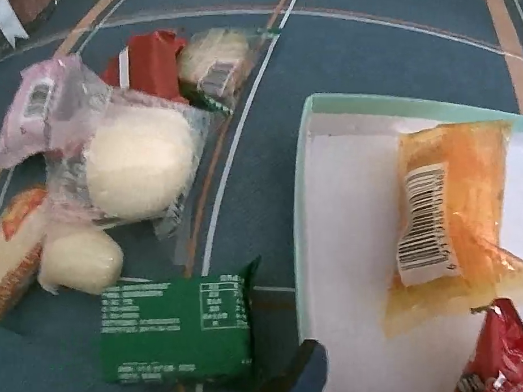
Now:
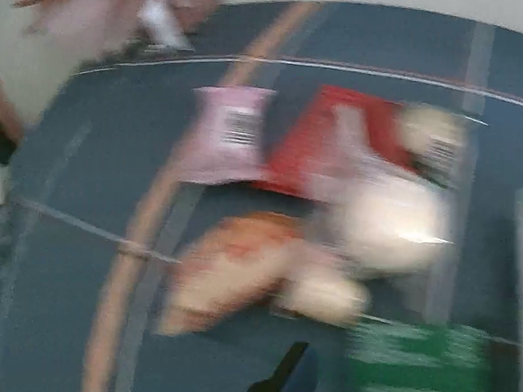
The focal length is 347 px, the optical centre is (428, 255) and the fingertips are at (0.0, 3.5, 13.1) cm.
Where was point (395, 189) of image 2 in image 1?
[132, 118]
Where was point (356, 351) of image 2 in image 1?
[104, 322]
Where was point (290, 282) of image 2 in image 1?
[43, 250]
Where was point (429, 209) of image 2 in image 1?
[180, 136]
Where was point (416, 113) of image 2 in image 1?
[209, 40]
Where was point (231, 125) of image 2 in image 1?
[28, 98]
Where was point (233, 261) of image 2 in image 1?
[8, 239]
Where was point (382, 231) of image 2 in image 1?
[110, 169]
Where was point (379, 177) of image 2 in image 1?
[115, 109]
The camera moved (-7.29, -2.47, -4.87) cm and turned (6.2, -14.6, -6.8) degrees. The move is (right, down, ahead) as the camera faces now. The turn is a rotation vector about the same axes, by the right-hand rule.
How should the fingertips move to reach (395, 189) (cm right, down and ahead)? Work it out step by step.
Match in image 1: (132, 118)
Lens distortion: too large to triangulate
Depth ≈ 17.6 cm
Right of the camera = (x - centre x) · depth / focal length = (395 - 428) · 17.6 / 347 = -1.7 cm
Down from the camera = (y - centre y) · depth / focal length = (189 - 255) · 17.6 / 347 = -3.3 cm
From the fingertips = (right, down, depth) - fingertips = (-1.7, -3.3, 17.6) - (0.0, 3.5, 13.1) = (-1.7, -6.8, 4.5) cm
Between the fingers? no
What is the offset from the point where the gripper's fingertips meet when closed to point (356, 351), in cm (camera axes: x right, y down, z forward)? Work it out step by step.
Match in image 1: (104, 322)
Lens distortion: too large to triangulate
Depth ≈ 16.5 cm
Right of the camera ≈ -3.6 cm
Down from the camera ≈ 4.8 cm
From the fingertips = (right, down, depth) - fingertips = (-3.6, 4.8, 16.5) - (0.0, 3.5, 13.1) = (-3.6, 1.3, 3.4) cm
Between the fingers? no
